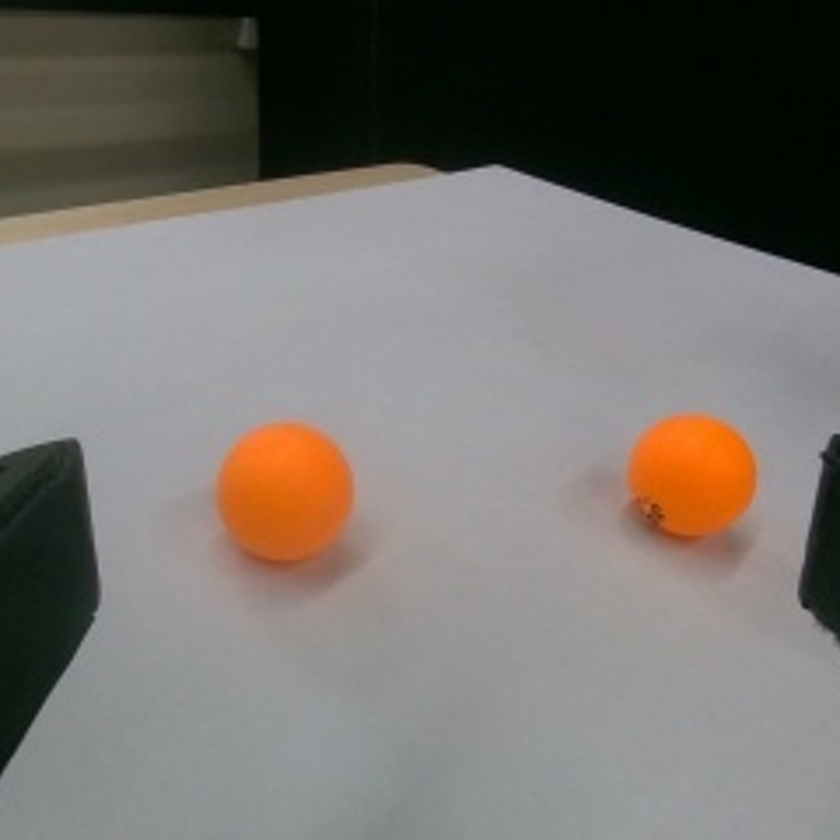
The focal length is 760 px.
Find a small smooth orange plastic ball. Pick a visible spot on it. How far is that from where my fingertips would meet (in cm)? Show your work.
Where the fingertips would meet: pixel (436, 470), depth ~ 11.4 cm
Small smooth orange plastic ball: pixel (285, 481), depth ~ 20.7 cm
Ahead = object depth - fingertip depth = 20.7 - 11.4 = 9.3 cm
Right of the fingertips ~ -3.3 cm
Down from the fingertips ~ 0.9 cm
Straight-line distance = sqrt(ahead**2 + right**2 + down**2) = sqrt(9.3**2 + (-3.3)**2 + 0.9**2) = 9.9 cm
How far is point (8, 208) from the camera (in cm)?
148.2
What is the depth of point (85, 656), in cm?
19.0
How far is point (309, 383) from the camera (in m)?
0.317
